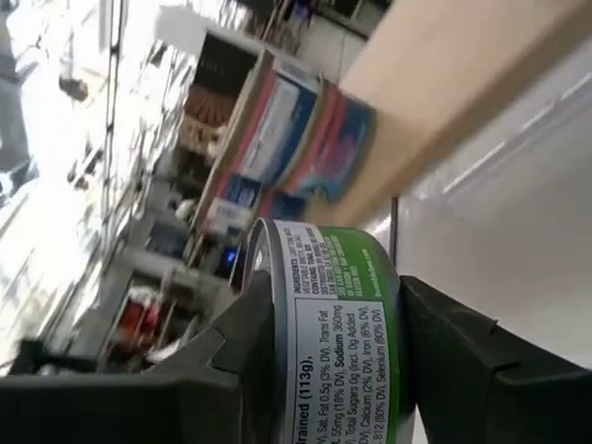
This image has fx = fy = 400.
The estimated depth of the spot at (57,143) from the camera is 4.235 m.
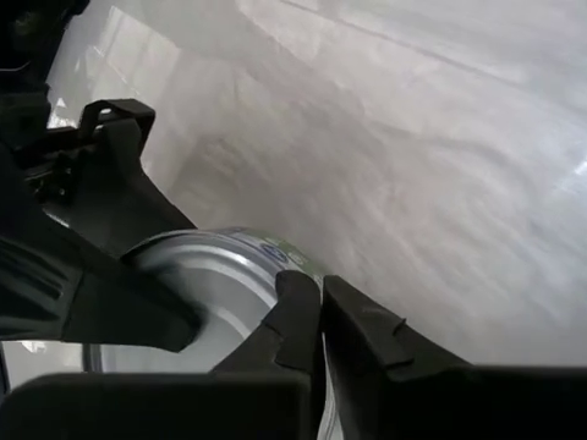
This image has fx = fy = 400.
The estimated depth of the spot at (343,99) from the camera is 0.155 m.
